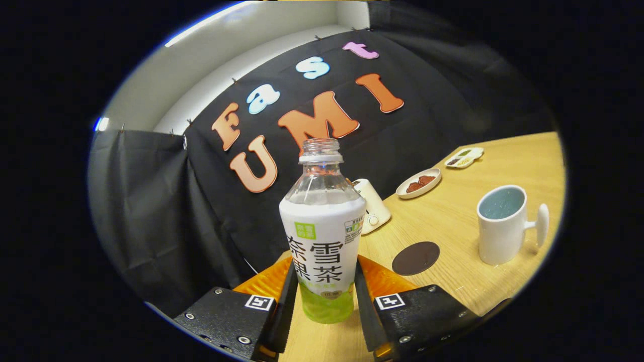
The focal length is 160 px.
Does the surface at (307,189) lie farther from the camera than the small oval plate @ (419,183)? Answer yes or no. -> No
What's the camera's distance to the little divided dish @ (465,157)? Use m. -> About 0.398 meters
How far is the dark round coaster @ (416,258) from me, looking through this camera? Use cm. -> About 20.8 centimeters
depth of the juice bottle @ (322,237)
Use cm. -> About 9.0 centimeters
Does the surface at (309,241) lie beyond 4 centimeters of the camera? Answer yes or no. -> Yes
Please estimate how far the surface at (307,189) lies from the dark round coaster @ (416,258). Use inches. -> About 9.0 inches
